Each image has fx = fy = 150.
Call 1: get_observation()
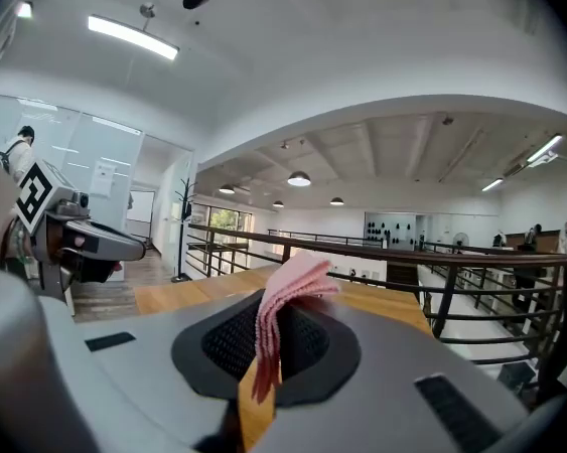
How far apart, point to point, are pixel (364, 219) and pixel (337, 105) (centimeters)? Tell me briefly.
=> Looks like 562 centimeters.
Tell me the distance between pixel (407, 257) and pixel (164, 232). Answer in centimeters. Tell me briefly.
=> About 380 centimeters apart.
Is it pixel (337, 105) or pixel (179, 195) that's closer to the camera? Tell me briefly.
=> Pixel (337, 105), by the look of it.
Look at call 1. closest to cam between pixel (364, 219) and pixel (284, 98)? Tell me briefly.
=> Pixel (284, 98) is closer to the camera.
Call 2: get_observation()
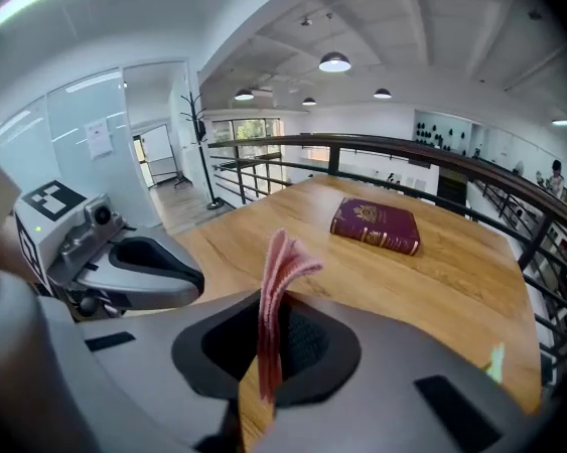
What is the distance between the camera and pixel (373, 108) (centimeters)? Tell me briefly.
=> It's about 398 centimeters away.
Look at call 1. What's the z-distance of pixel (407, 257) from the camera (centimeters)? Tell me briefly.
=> Around 82 centimeters.
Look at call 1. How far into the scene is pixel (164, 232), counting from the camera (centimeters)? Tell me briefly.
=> Maybe 271 centimeters.
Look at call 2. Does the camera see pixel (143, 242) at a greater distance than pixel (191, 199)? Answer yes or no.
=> No.
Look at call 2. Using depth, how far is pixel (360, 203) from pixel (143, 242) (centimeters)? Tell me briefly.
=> approx 49 centimeters
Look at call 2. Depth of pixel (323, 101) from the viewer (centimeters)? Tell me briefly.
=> 462 centimeters.
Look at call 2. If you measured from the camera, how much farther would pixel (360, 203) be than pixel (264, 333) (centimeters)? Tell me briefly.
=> Close to 34 centimeters.
